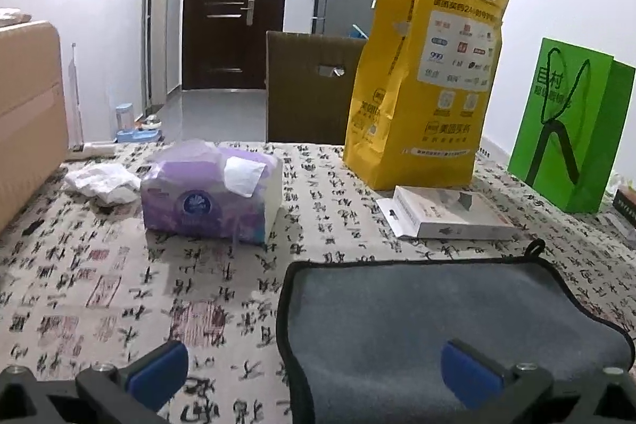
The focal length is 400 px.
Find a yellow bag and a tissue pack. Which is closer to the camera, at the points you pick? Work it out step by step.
Yellow bag: at (428, 63), depth ≈ 42.7 cm
Tissue pack: at (198, 190), depth ≈ 36.2 cm
Compare the depths: 36.2 < 42.7
Closer to the camera: tissue pack
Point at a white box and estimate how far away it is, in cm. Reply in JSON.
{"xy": [416, 212], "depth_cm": 43.4}
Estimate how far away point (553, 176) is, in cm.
56.8
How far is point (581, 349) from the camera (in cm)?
26.1
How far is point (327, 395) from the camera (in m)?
0.211
